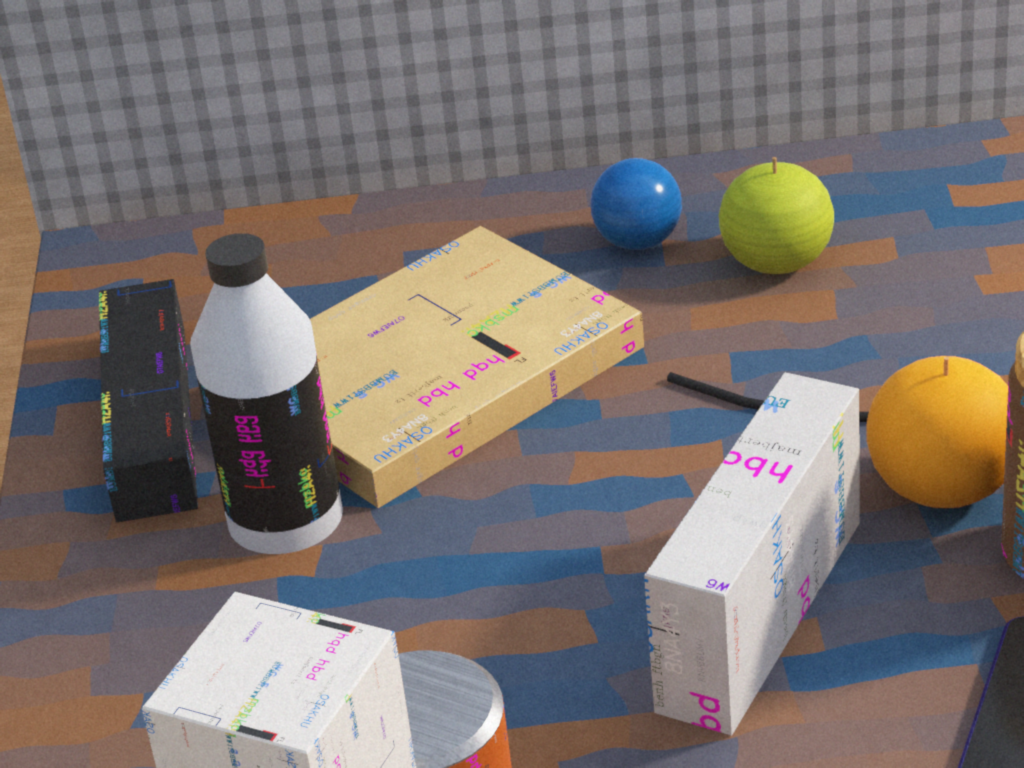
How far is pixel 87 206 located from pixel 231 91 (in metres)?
0.132

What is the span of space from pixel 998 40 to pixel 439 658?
744 millimetres

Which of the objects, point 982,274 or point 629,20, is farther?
point 629,20

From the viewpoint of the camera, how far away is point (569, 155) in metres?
1.600

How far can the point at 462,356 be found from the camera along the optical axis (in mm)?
1349

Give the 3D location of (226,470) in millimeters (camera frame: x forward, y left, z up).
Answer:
(1239, 150, -45)

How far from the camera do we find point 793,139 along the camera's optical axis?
1606 millimetres

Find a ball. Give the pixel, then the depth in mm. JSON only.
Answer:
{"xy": [636, 204], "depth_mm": 1433}

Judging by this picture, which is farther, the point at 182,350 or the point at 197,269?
the point at 197,269

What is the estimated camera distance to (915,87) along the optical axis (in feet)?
5.216

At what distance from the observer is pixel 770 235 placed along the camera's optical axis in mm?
1396

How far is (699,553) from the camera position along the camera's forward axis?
1.094m

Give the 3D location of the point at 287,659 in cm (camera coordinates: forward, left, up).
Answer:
(89.1, 8.5, -10.4)

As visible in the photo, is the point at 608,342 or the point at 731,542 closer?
the point at 731,542

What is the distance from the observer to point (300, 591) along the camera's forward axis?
1235 mm

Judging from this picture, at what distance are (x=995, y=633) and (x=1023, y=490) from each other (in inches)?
2.85

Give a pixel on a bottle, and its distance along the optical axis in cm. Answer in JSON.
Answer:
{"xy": [264, 405], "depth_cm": 120.4}

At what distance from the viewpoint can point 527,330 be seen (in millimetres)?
1365

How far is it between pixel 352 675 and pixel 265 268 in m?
0.355
